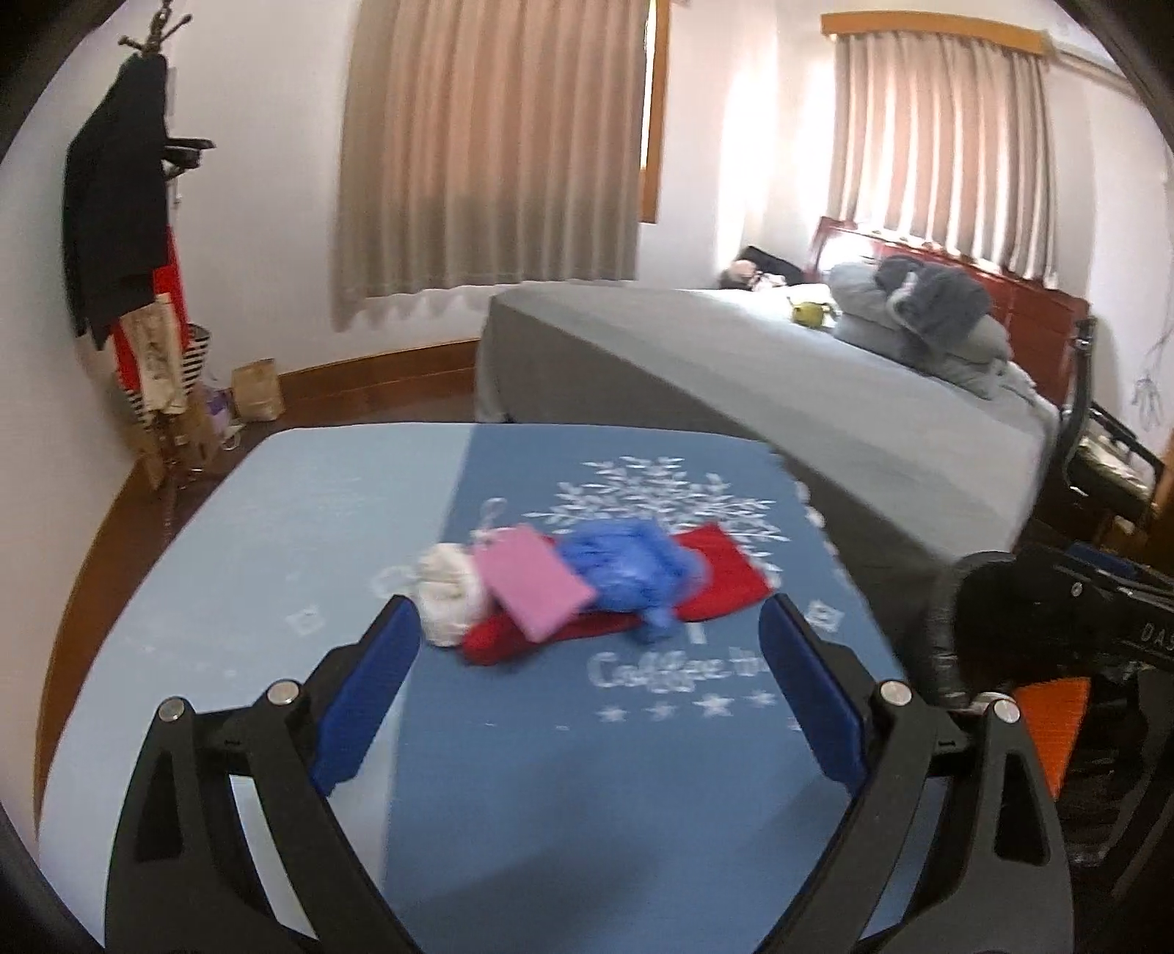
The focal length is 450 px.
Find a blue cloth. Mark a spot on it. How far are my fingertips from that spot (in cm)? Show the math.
Where the fingertips would meet: pixel (590, 600), depth ≈ 13.1 cm
Blue cloth: pixel (629, 561), depth ≈ 24.7 cm
Forward = object depth − fingertip depth = 24.7 − 13.1 = 11.6 cm
Right of the fingertips ≈ 2.1 cm
Down from the fingertips ≈ 0.9 cm
Total distance = √(forward² + right² + down²) = √(11.6² + 2.1² + 0.9²) = 11.8 cm
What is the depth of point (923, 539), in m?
0.466
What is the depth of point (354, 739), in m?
0.069
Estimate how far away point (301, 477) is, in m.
0.371
